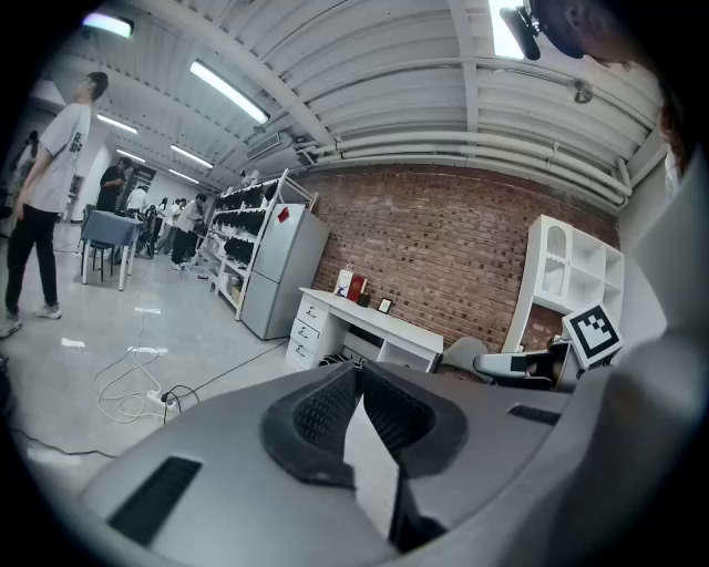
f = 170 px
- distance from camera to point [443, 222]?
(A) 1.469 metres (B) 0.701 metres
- (A) 1.469 metres
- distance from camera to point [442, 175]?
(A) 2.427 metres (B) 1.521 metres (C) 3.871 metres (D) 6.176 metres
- (B) 1.521 metres
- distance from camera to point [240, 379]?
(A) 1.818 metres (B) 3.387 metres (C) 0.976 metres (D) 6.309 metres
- (C) 0.976 metres
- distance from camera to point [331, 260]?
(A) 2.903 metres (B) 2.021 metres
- (B) 2.021 metres
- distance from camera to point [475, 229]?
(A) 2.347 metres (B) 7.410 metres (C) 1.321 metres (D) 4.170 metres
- (C) 1.321 metres
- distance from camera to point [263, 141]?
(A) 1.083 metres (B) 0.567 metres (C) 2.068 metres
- (C) 2.068 metres
